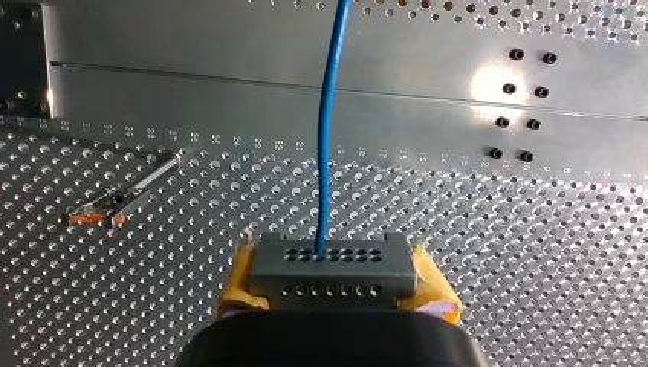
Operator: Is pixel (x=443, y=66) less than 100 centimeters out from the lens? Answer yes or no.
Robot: Yes
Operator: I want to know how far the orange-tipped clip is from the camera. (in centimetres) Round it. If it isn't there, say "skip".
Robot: 30
